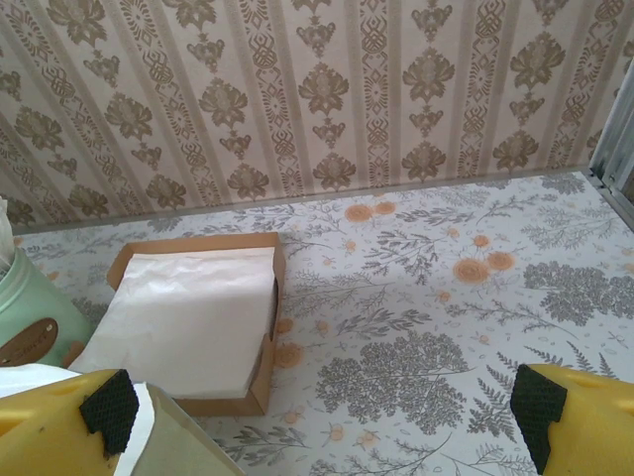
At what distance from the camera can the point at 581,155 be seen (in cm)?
60.8

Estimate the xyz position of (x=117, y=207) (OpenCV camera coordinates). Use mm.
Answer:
(-353, -52, 669)

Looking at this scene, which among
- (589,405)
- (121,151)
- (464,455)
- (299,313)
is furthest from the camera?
(121,151)

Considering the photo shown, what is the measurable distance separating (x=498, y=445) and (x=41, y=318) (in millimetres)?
447

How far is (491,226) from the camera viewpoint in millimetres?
524

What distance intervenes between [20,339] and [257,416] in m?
0.24

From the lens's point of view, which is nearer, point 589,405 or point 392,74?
point 589,405

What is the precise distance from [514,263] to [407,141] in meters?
0.24

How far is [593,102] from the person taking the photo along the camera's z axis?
54.7cm

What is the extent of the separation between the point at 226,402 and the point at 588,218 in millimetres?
504

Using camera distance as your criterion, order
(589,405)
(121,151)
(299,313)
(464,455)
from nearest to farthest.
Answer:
1. (589,405)
2. (464,455)
3. (299,313)
4. (121,151)

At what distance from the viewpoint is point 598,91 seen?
536 mm

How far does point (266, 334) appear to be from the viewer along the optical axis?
39.6 centimetres

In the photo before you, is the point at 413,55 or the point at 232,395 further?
the point at 413,55

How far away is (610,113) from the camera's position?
55.8 centimetres

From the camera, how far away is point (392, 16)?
1.532ft

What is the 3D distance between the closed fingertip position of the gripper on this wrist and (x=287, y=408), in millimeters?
323

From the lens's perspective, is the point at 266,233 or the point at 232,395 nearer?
the point at 232,395

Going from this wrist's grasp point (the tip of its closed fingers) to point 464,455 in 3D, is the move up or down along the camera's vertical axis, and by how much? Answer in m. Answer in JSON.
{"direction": "down", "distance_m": 0.154}

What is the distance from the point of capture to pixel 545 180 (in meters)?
0.58

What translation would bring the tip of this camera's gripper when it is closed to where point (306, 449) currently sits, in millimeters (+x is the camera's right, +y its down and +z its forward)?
(-13, 160, 262)

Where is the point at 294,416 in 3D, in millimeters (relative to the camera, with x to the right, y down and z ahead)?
(-25, 175, 379)

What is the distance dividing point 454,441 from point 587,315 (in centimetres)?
20.7

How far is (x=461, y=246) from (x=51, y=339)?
483mm

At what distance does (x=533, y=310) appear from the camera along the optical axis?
42.5cm

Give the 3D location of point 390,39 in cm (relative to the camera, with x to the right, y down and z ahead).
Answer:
(9.0, -25.1, 48.6)

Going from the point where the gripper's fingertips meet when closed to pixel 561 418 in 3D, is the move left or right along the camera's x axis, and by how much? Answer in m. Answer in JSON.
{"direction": "right", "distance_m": 0.048}
